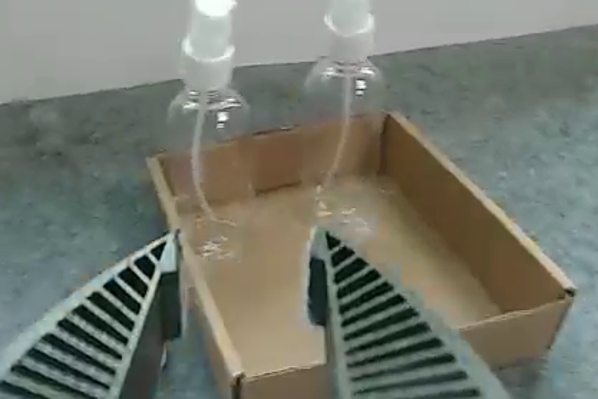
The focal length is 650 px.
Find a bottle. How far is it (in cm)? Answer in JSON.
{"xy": [210, 115], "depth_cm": 29.9}
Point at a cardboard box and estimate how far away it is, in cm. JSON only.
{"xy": [455, 249], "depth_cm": 34.3}
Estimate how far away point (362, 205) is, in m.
0.378
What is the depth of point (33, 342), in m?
0.097
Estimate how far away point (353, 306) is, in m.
0.105
